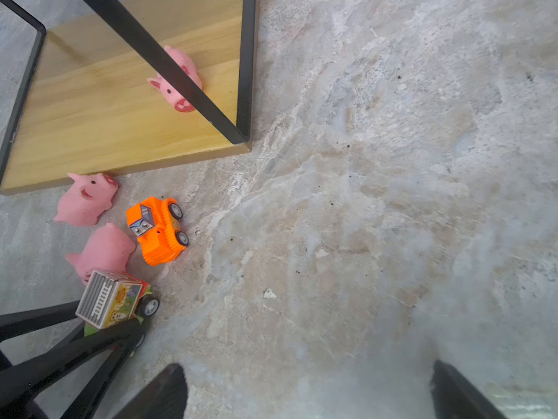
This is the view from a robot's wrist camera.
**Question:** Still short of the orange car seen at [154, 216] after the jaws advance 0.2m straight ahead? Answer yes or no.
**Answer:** No

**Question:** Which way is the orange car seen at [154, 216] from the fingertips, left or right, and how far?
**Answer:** 0.109m to the left

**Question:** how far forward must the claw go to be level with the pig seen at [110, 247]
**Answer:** 0.125m

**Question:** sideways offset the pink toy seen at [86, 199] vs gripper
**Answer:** 0.177m to the left

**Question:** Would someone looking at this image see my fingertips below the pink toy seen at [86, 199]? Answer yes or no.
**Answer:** Yes

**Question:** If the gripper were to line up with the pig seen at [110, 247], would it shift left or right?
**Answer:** Left

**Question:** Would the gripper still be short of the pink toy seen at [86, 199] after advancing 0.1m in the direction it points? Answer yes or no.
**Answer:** Yes

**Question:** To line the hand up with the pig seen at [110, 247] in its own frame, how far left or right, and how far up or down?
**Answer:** 0.145m to the left, then 0.034m down

